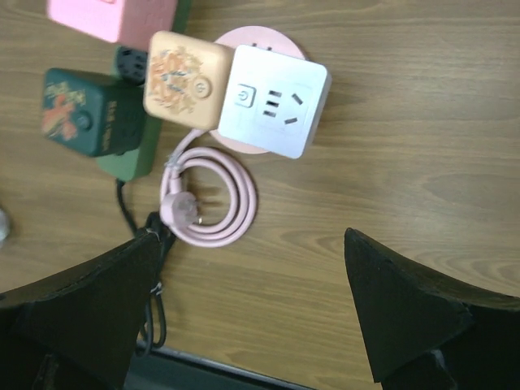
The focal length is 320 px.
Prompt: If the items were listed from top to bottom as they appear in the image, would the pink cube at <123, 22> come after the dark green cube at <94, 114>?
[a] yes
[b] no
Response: b

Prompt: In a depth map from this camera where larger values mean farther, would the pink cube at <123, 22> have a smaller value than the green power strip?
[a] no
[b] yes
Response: b

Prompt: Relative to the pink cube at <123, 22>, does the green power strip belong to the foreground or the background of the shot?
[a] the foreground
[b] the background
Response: b

